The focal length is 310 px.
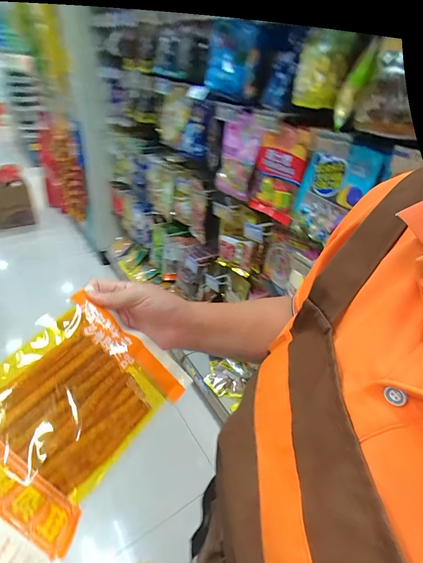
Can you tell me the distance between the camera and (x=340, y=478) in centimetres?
19.2

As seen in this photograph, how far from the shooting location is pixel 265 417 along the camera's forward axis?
272mm

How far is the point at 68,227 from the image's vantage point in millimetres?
2509

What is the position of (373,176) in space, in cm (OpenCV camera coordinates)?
(33.6, -21.9, 64.9)

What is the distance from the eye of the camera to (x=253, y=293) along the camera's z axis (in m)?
1.158

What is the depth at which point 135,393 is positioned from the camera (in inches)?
13.39

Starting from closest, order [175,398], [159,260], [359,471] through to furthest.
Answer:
1. [359,471]
2. [175,398]
3. [159,260]

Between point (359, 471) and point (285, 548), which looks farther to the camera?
point (285, 548)

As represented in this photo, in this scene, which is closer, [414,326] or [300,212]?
[414,326]

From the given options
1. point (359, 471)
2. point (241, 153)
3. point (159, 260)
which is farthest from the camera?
point (159, 260)

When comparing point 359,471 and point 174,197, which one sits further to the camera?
point 174,197

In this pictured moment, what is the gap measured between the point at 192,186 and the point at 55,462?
105.2 centimetres

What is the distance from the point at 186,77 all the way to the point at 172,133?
213 millimetres

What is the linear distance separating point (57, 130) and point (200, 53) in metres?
1.389

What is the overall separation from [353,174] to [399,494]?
0.667 m

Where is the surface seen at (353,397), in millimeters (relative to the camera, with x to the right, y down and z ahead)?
(92, 74, 201)

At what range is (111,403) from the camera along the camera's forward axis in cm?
32.4

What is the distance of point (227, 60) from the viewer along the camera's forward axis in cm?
89.6

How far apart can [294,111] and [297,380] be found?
0.750 m

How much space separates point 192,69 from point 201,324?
3.909 feet

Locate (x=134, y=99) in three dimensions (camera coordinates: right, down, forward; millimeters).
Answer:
(-389, -928, 1589)

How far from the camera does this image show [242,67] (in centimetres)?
88.5

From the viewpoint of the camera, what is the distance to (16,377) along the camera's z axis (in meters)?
0.286
